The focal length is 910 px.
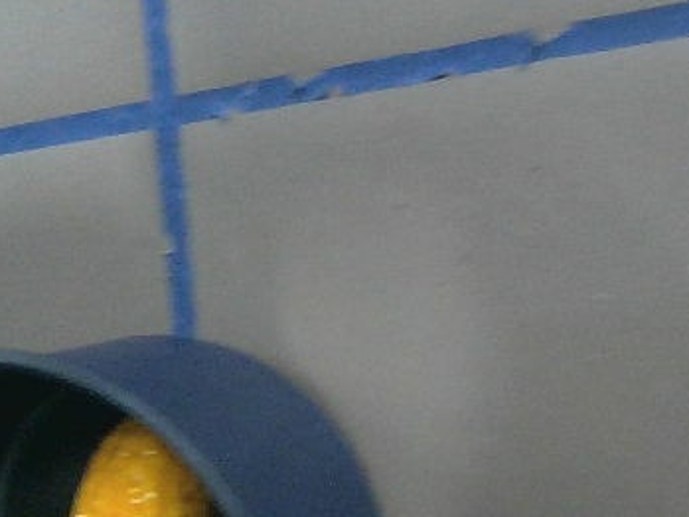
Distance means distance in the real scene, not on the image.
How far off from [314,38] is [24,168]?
0.396 feet

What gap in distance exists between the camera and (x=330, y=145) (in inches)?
11.77

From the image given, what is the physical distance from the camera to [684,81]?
257 mm

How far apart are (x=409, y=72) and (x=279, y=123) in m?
0.048

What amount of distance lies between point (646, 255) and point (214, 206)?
144 millimetres

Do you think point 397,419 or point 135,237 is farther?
point 135,237

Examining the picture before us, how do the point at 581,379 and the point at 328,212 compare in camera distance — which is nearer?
the point at 581,379

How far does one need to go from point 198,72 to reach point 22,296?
10.6cm

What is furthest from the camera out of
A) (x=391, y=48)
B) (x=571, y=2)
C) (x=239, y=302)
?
(x=239, y=302)

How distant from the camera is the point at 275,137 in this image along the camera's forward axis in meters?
0.306

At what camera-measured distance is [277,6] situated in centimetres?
30.3

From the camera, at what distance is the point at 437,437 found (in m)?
0.291

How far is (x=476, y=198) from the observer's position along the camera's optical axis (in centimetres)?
28.2

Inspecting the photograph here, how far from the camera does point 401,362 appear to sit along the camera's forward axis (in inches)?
11.58

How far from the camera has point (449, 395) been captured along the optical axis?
28.9 cm

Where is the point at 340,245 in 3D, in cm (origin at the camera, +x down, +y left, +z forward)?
(-0.4, 0.1, 30.0)

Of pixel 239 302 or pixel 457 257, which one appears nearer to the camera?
pixel 457 257

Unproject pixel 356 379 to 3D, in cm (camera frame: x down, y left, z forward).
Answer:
(4.0, -0.4, 30.0)

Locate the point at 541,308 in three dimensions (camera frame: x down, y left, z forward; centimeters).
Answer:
(1.6, -6.1, 27.6)

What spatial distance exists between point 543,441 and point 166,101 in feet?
0.557

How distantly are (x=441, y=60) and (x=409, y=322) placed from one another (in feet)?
0.275

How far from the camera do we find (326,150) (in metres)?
0.300

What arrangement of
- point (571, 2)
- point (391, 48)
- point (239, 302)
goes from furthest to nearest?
1. point (239, 302)
2. point (391, 48)
3. point (571, 2)
